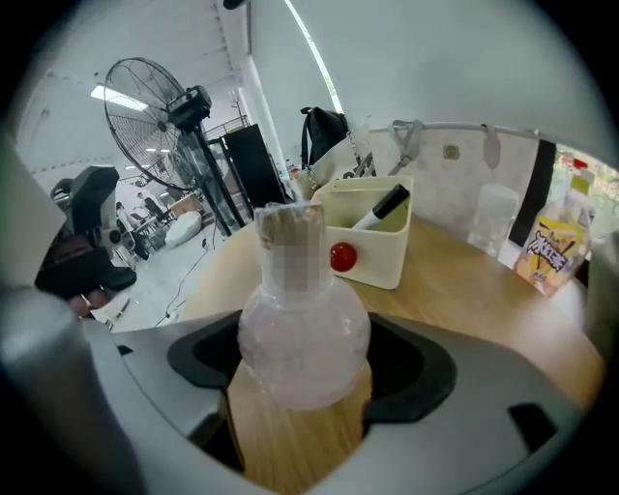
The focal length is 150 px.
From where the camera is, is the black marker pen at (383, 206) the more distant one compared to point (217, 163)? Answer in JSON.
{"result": false}
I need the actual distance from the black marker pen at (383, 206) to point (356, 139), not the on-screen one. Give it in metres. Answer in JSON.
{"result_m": 0.452}
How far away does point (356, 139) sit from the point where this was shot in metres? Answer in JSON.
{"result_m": 0.437}
